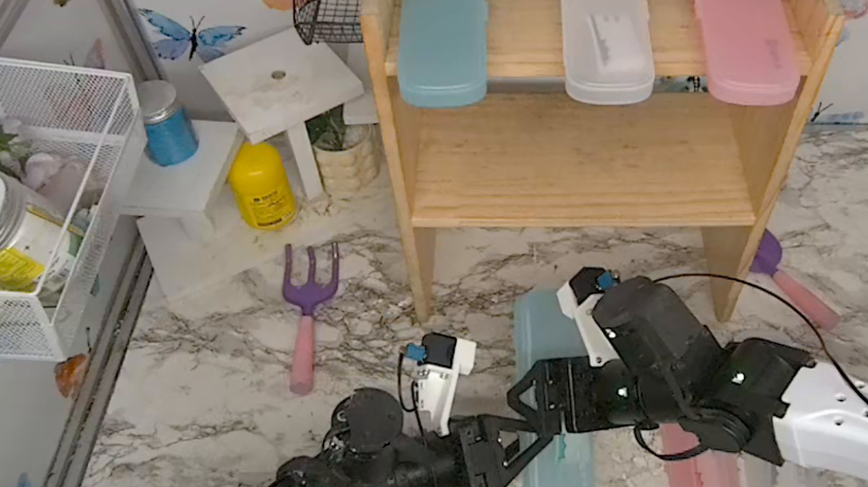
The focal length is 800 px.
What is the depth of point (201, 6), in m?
1.105
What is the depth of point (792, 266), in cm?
108.6
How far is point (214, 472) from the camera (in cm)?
89.8
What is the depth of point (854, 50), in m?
1.160
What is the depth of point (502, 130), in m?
0.944
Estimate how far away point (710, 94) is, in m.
0.664
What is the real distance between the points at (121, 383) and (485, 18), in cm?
64.7
